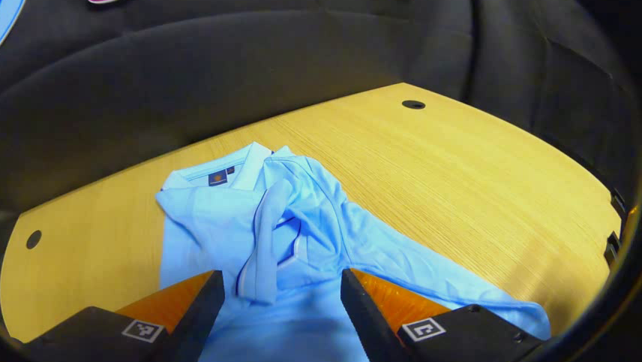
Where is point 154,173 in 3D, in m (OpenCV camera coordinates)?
(-0.268, -0.011, 0.322)

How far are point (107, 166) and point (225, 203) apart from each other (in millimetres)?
293

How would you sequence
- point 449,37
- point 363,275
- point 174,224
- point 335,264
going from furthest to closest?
point 449,37, point 174,224, point 335,264, point 363,275

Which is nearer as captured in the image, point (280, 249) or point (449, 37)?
point (280, 249)

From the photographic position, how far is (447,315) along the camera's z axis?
76 mm

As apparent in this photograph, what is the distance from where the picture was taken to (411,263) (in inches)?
7.15

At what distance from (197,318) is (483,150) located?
426 mm

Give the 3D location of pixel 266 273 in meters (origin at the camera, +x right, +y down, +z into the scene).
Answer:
(-0.038, 0.080, 0.166)

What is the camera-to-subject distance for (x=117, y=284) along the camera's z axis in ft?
0.529

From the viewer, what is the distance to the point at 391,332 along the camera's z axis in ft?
0.252

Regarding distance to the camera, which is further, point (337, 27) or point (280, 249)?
point (337, 27)

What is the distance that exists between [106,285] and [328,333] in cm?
23.3

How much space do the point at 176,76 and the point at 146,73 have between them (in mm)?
48

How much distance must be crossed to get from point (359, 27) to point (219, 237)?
0.480 metres

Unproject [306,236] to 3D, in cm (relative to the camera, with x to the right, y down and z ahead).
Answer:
(-1.2, 5.5, 20.4)

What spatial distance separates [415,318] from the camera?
0.084 metres

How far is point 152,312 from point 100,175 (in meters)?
0.413

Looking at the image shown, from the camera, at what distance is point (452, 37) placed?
1.746 ft

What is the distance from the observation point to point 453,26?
507mm

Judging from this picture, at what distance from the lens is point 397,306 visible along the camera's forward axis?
0.325 feet

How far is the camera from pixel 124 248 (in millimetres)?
202

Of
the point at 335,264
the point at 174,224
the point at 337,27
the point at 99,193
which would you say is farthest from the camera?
the point at 337,27

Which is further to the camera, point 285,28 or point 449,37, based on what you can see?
point 449,37
